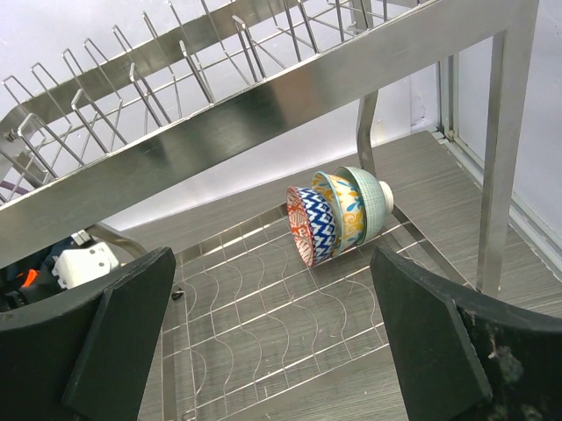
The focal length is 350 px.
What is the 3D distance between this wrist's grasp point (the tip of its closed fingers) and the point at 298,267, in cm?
40.8

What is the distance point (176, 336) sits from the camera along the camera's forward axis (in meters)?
0.53

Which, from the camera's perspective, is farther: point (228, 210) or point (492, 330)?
point (228, 210)

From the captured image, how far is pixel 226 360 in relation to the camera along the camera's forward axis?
18.68 inches

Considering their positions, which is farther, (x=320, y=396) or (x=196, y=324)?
(x=196, y=324)

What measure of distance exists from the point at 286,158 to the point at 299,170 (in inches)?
1.50

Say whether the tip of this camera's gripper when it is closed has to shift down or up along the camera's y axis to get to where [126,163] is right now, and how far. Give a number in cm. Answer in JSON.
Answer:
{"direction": "up", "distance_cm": 4.5}

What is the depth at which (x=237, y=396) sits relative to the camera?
43.2 cm

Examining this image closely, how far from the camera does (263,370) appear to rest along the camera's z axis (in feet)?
1.46

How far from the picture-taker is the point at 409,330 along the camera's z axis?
10.9 cm

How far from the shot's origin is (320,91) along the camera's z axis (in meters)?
0.17

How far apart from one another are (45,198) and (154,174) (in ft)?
0.18

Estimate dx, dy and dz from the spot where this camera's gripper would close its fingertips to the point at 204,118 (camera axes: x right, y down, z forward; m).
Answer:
(-0.034, -0.066, 0.025)

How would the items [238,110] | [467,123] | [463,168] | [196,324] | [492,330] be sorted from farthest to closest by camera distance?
[467,123], [463,168], [196,324], [238,110], [492,330]

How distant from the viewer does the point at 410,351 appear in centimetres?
10.8

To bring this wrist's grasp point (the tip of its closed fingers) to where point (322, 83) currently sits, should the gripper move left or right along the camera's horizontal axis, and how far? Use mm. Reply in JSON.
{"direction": "right", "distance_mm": 25}

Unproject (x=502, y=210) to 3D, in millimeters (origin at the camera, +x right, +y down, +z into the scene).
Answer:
(185, -3, 279)

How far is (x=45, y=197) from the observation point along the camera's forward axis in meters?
0.18

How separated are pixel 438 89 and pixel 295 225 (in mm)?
412

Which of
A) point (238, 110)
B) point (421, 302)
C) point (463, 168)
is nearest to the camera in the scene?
point (421, 302)

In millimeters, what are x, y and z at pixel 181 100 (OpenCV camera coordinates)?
(-181, -217, 653)

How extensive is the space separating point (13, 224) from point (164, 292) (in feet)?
0.35

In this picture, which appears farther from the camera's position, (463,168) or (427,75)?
(427,75)

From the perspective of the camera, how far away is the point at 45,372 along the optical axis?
0.07 meters

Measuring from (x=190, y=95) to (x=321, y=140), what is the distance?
0.921 ft

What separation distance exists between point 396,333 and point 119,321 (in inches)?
3.59

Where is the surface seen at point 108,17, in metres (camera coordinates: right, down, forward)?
(-0.274, -0.323, 0.557)
